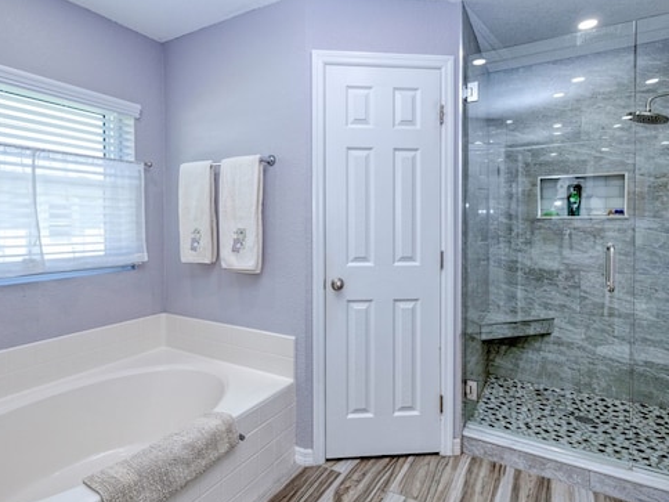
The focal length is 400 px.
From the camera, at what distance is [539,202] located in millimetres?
2962

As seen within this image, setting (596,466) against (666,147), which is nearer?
(596,466)

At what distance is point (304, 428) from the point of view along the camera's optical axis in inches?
81.9

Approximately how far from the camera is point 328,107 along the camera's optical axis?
204cm

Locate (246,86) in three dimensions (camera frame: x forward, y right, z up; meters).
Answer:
(2.20, -0.48, 0.90)

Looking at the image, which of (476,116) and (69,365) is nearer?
(69,365)

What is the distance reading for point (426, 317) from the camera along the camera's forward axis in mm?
2128

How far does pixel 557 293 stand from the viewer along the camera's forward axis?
9.65 ft

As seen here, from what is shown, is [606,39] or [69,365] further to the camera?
[606,39]

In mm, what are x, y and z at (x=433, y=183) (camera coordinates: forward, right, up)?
(2103, 503, 346)

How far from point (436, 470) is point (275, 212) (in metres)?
1.56

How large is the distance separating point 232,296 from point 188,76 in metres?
1.35

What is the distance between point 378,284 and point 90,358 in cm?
160

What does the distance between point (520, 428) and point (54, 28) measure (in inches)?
128

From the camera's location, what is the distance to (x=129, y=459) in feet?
4.22

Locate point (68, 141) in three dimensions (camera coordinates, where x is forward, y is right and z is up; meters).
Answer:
(2.04, -1.38, 0.57)

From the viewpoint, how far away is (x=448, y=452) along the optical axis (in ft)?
7.05

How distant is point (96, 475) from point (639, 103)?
342 cm

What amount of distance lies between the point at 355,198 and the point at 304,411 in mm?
1134

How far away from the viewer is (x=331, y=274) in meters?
2.07

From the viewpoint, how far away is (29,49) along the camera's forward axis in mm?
1863
